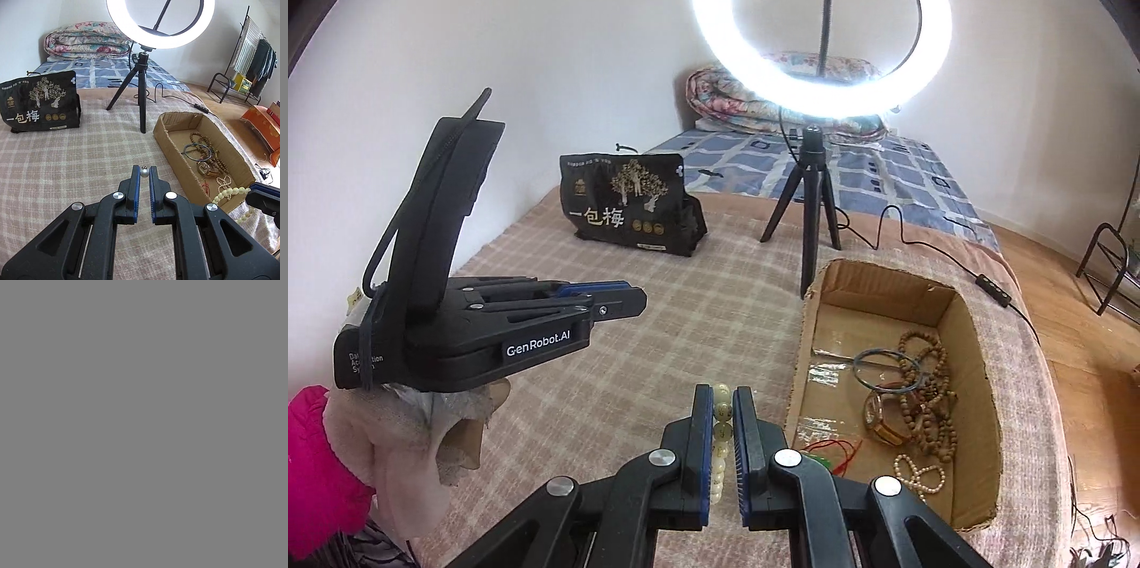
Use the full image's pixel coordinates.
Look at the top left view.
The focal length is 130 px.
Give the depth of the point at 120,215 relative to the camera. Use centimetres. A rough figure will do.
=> 7 cm
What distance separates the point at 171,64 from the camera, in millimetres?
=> 1573 mm
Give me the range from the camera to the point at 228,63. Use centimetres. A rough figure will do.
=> 166 cm
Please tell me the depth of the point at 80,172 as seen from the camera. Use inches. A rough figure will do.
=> 9 in
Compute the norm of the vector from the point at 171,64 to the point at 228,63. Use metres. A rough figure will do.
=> 1.18 m
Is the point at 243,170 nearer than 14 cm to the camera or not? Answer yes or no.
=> No
